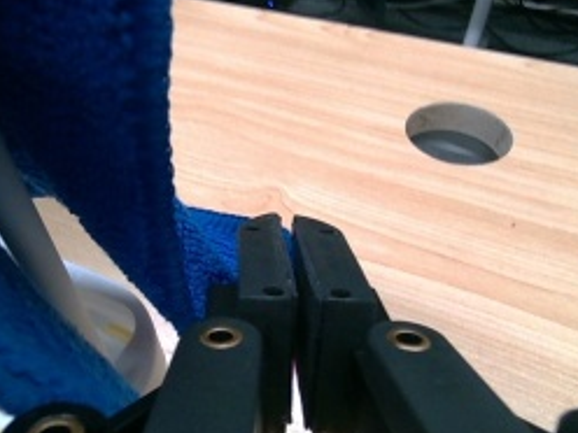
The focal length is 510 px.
Operator: How far away does pixel (432, 245) sit from the point where this was shot in centimeters? Just the number.
Robot: 20.7
Operator: what is distance between pixel (409, 222) and pixel (348, 71)
Report lengths in centimeters. Just the number.
Robot: 11.9
Operator: From where this photo was taken, how far away is pixel (567, 122) in centimeters? Just the number.
Robot: 26.4
Operator: Assess if pixel (409, 222) is at a larger distance from the camera than pixel (397, 84).
Robot: No
Operator: How far from the camera would you say pixel (341, 108) is in centimeters? Just the number.
Robot: 27.2
Operator: Which is closer: pixel (509, 161), pixel (348, 71)?
Robot: pixel (509, 161)
